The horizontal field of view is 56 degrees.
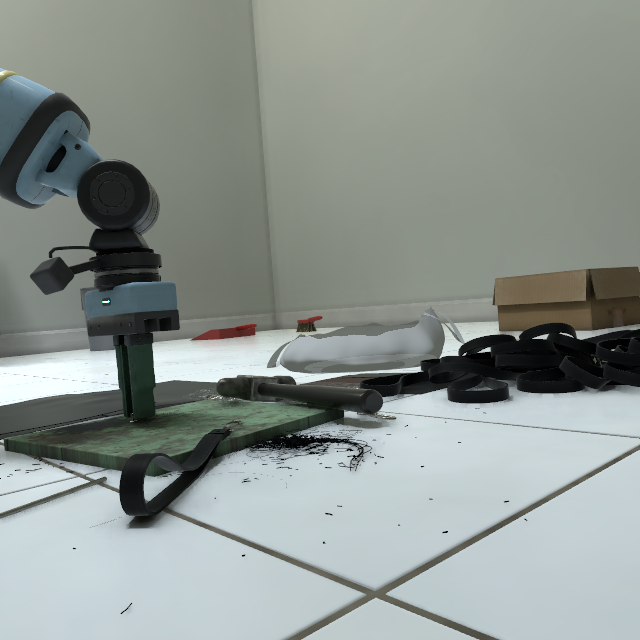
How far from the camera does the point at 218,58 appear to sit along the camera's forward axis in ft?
11.254

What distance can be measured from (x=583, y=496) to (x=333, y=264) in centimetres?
294.8

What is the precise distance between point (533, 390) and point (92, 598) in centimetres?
54.1

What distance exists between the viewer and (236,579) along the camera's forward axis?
0.259 meters

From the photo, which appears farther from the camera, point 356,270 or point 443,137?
point 356,270

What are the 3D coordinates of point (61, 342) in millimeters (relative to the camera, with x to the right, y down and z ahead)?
(-1186, 103, 2776)

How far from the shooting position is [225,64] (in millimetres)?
3461

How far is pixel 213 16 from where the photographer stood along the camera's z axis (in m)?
3.417

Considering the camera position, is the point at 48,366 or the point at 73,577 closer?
the point at 73,577

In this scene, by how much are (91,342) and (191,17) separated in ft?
6.319

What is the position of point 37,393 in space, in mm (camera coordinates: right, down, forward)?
(-495, 129, 1061)

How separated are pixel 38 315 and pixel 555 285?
7.199 ft

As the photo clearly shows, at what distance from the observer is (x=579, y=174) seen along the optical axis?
225.3 centimetres

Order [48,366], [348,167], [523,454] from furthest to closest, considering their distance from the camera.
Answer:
[348,167] → [48,366] → [523,454]

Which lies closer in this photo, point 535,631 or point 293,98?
point 535,631

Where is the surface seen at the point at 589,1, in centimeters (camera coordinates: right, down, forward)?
(97.3, -115.0, 218.4)

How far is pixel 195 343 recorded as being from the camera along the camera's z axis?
101.74 inches

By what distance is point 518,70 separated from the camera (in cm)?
240.2

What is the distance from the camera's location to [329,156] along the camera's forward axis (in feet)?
10.548

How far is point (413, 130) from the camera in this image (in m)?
2.799

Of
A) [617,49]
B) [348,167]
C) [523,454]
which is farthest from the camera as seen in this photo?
[348,167]

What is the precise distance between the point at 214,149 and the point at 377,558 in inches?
132.05

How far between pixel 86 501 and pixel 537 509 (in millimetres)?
274
